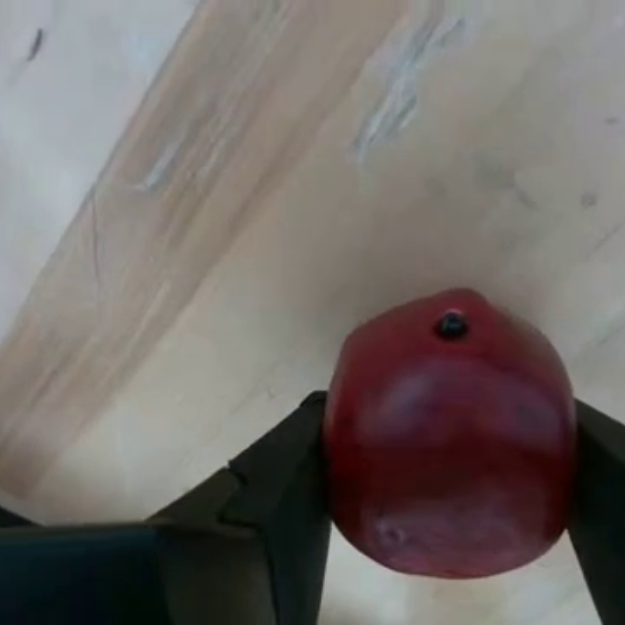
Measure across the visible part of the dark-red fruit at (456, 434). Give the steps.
Physical size ~ 3.9 cm
Edges: (325, 434), (575, 434)
Apparent size = 575 - 325 = 250 px
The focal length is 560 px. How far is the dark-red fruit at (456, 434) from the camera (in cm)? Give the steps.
Depth = focal length * physical size / apparent size = 560 * 3.9 / 250 = 8.7 cm
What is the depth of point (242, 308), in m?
0.11
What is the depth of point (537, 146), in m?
0.10
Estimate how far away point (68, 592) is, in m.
0.04
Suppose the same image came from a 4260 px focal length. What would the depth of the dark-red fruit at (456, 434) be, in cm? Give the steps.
Depth = focal length * physical size / apparent size = 4260 * 3.9 / 250 = 66.5 cm
